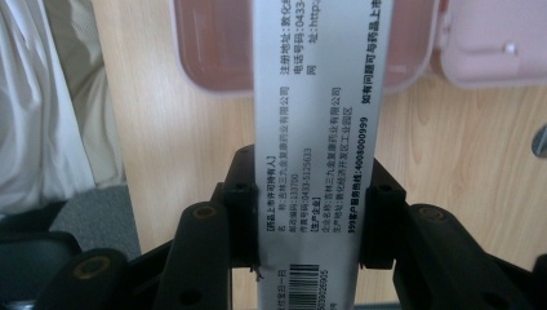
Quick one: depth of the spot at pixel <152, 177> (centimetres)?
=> 32.9 centimetres
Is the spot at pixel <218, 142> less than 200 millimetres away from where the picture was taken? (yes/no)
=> no
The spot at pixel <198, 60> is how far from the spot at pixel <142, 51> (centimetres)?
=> 7.8 centimetres
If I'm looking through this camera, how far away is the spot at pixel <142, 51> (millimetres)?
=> 281 millimetres
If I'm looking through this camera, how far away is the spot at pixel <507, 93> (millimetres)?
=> 320 millimetres
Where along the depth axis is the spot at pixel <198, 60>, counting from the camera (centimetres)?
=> 24.5 centimetres
